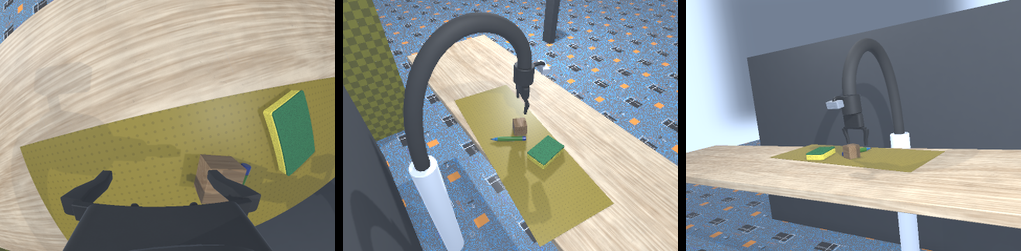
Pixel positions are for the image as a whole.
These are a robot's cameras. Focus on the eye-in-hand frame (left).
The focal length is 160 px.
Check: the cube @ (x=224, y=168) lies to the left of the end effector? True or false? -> False
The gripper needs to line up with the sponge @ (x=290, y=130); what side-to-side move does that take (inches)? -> Right: 7.3 inches
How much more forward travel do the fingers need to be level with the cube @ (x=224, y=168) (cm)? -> 1.7 centimetres
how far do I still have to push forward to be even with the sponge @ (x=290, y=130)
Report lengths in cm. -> 3.1 centimetres
